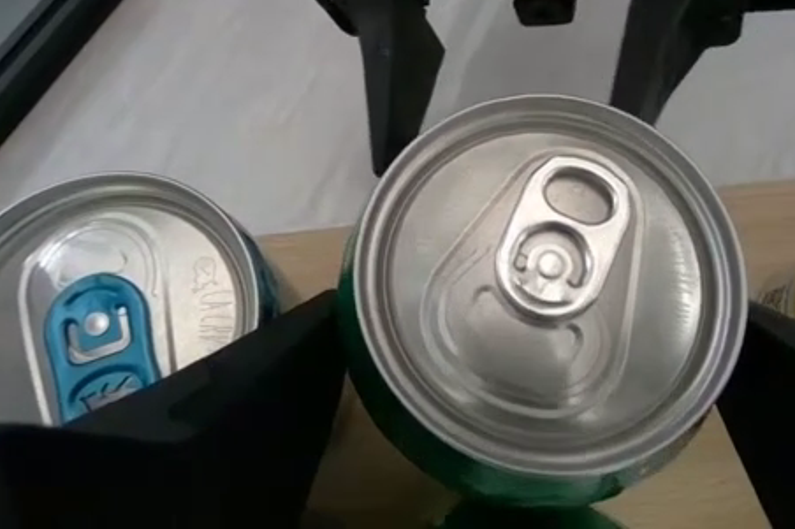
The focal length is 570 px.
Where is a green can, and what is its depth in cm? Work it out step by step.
Pixel: (544, 276)
Endpoints: (450, 485), (634, 117)
Span in pixels = √((634 - 450)² + (485 - 117)²) = 411 px
Physical span ≈ 6.1 cm
Distance = focal length · physical span / span in pixels = 570 · 6.1 / 411 = 8.5 cm
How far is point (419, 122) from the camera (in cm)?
19.6
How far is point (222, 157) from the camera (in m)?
0.29
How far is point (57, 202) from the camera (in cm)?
8.9
